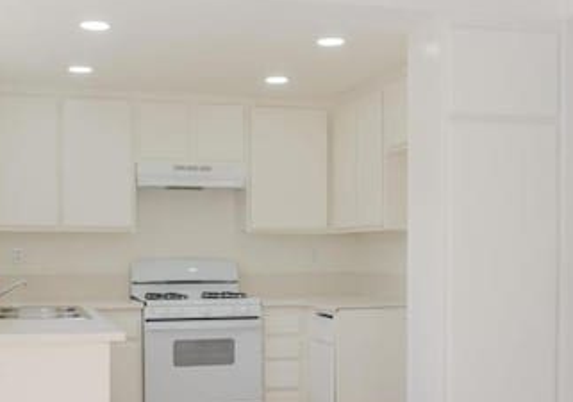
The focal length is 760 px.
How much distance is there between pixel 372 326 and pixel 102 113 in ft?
6.93

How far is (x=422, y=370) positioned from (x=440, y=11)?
5.04 ft

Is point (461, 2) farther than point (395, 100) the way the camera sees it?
No

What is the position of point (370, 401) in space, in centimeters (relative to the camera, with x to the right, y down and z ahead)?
(48, 116, 443)

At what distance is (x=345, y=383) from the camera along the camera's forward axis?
14.4 feet

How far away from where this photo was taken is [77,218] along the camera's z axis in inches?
185

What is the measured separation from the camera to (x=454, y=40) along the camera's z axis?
11.1 feet

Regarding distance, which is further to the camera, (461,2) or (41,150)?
(41,150)

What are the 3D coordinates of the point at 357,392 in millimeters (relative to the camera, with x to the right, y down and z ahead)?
(410, 1104, 4407)

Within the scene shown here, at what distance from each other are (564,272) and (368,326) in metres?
1.30

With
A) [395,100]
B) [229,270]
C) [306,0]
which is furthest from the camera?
[229,270]

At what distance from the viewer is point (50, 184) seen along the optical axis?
465 cm

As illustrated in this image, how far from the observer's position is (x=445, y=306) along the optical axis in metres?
3.32

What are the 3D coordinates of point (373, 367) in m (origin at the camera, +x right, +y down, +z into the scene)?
(0.50, 0.97, 4.46)

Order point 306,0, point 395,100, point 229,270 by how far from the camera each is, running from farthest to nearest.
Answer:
point 229,270 > point 395,100 > point 306,0

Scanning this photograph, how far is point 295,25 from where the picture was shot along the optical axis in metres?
3.46

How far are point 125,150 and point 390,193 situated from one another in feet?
5.44

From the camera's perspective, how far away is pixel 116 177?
480cm

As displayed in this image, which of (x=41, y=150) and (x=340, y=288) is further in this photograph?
(x=340, y=288)

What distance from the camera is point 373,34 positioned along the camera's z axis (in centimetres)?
369

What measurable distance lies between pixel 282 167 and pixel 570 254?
7.06 feet

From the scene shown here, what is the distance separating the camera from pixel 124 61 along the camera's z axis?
13.3 feet

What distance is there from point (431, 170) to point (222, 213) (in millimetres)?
2242
